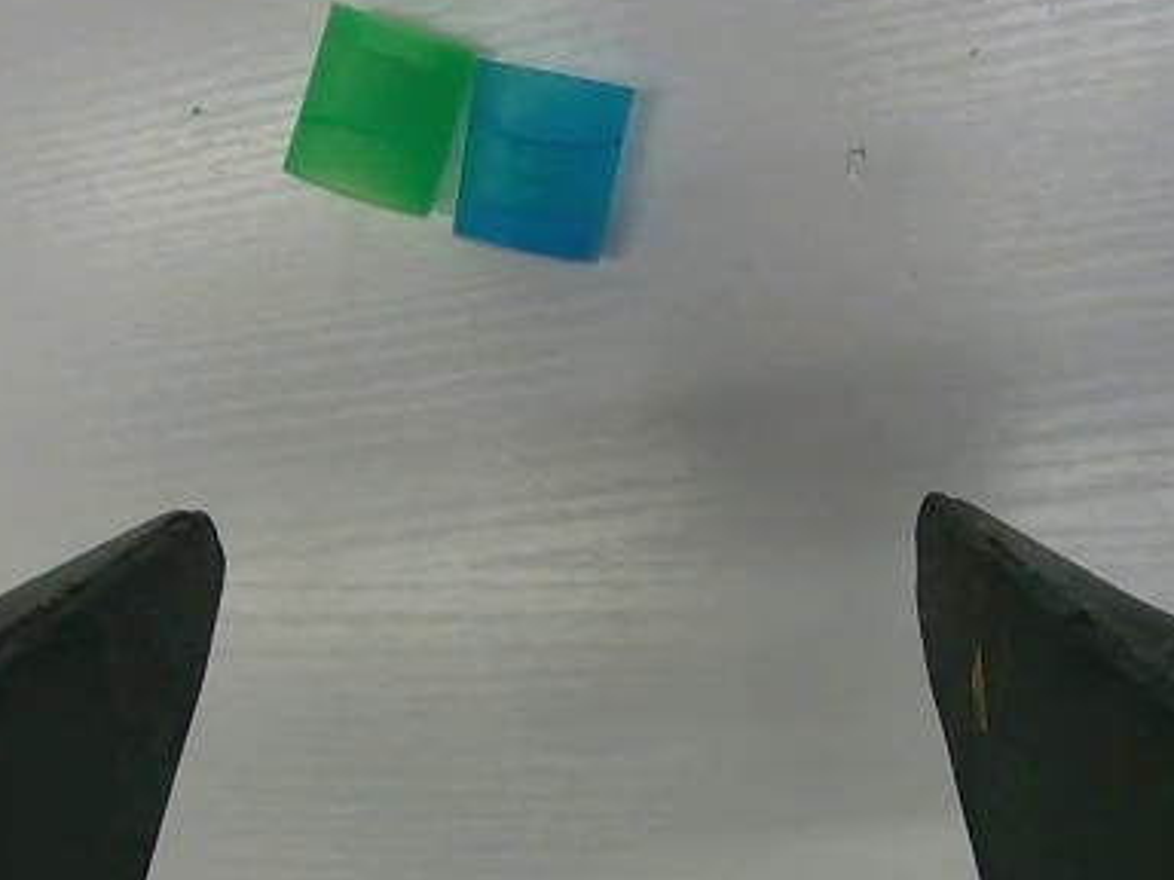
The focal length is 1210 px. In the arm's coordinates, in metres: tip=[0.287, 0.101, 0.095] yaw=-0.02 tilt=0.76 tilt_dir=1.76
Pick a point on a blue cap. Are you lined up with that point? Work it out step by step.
Blue cap: at (548, 132)
Going straight down, the gripper lands at: (653, 434)
Error right in the image: about -0.015 m
Error up in the image: about 0.053 m
Image right, in the arm's axes = (cos(yaw), sin(yaw)) = (cos(-0.02), sin(-0.02)) = (1.000, -0.020)
Image up, in the arm's axes = (-sin(yaw), cos(yaw)) = (0.020, 1.000)
Move = error right * image right + error up * image up = -0.015 * (1.000, -0.020) + 0.053 * (0.020, 1.000) = (-0.014, 0.053) m
Goal = tip + move = (0.287, 0.101) + (-0.014, 0.053) = (0.273, 0.154) m
Distance to move = sqrt((-0.014)^2 + 0.053^2) = 0.055 m
Lined up (within 0.02 m)? 0.055 >= 0.02, so no
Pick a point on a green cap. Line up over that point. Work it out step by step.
Green cap: at (386, 102)
Going straight down, the gripper lands at: (653, 434)
Error right in the image: about -0.043 m
Error up in the image: about 0.058 m
Image right, in the arm's axes = (cos(yaw), sin(yaw)) = (cos(-0.02), sin(-0.02)) = (1.000, -0.020)
Image up, in the arm's axes = (-sin(yaw), cos(yaw)) = (0.020, 1.000)
Move = error right * image right + error up * image up = -0.043 * (1.000, -0.020) + 0.058 * (0.020, 1.000) = (-0.042, 0.059) m
Goal = tip + move = (0.287, 0.101) + (-0.042, 0.059) = (0.245, 0.160) m
Distance to move = sqrt((-0.042)^2 + 0.059^2) = 0.072 m
Lined up before moving (within 0.02 m)? 0.072 >= 0.02, so no
